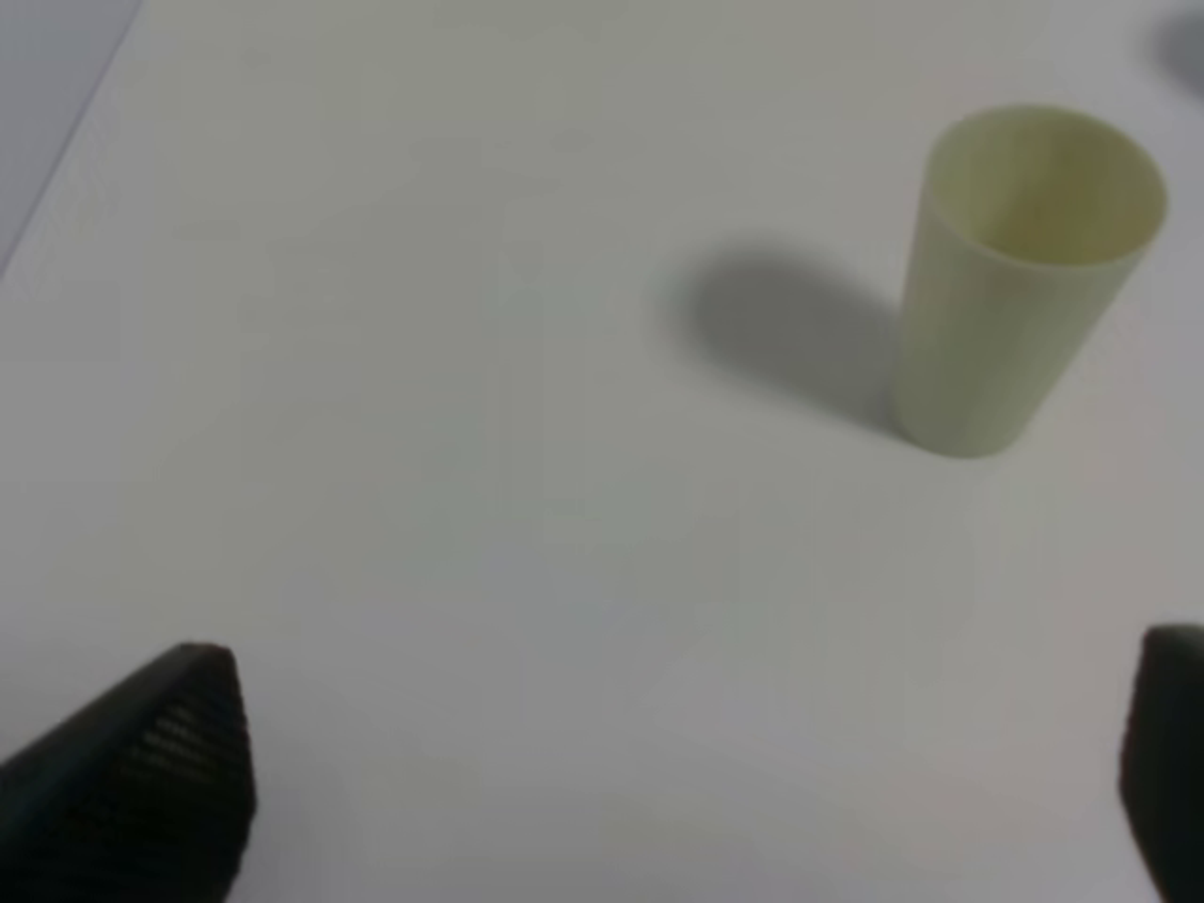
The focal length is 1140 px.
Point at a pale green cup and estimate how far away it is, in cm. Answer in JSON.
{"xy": [1028, 275], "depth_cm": 29.8}
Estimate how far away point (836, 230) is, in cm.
44.5
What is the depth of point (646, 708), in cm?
33.7
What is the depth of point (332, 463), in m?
0.39
